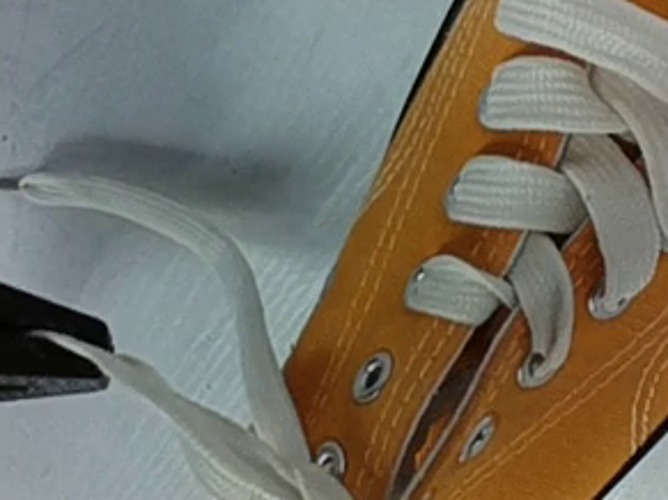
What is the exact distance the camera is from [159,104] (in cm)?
21.5

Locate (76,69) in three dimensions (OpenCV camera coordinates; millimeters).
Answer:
(-78, -53, 226)

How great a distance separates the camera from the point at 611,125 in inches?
4.59

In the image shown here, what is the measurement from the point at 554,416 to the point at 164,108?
0.443ft

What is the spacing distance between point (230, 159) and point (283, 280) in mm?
35

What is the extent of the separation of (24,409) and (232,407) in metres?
0.085

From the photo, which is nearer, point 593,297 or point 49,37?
point 593,297

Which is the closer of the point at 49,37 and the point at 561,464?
the point at 561,464

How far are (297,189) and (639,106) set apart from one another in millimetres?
102

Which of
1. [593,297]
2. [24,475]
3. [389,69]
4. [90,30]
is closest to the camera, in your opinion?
[593,297]

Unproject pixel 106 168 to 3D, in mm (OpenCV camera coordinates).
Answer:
(-67, -23, 224)

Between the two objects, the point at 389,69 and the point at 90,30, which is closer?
the point at 389,69

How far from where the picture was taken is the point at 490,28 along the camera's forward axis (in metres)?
0.136

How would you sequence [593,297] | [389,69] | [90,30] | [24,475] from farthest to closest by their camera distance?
[24,475] > [90,30] > [389,69] > [593,297]

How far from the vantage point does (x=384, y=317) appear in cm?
13.7

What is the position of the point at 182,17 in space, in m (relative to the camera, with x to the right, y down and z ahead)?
(-0.042, -0.064, 0.209)

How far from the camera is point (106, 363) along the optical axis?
5.40 inches

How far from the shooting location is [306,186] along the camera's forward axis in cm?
19.8

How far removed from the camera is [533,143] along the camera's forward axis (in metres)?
0.125

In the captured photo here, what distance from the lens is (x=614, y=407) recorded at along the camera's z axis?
0.137 m

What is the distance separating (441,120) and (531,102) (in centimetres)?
2.3

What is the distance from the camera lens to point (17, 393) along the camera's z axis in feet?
0.467

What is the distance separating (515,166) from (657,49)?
2.9cm
